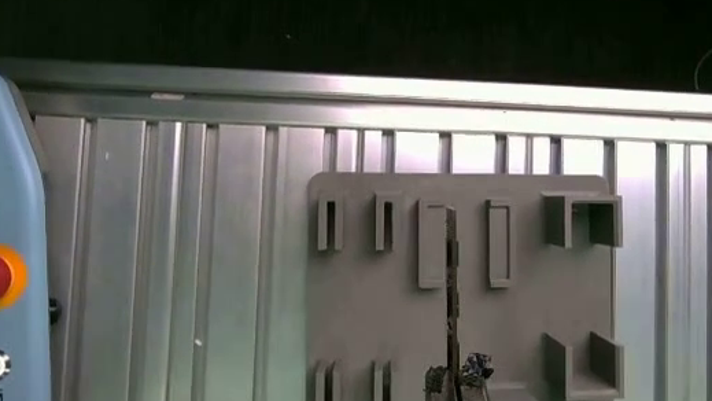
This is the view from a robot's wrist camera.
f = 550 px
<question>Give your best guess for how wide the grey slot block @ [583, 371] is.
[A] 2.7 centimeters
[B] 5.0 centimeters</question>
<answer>[B] 5.0 centimeters</answer>
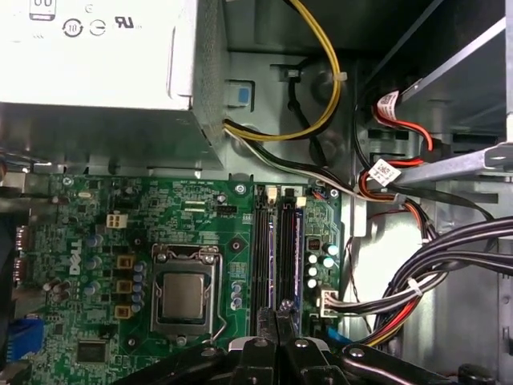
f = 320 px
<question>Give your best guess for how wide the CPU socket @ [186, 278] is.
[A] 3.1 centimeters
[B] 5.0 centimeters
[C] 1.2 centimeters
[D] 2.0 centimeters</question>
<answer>[B] 5.0 centimeters</answer>
